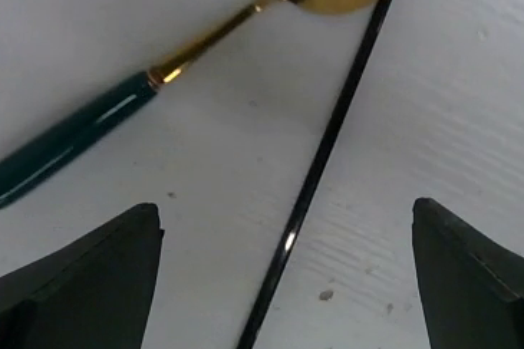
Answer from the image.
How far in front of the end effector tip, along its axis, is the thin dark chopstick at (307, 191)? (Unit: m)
0.040 meters

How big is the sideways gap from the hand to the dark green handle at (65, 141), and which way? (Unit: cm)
Left 8.3 centimeters

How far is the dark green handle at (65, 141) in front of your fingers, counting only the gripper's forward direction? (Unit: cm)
5.3 centimeters

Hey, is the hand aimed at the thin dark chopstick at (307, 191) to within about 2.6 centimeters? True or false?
False

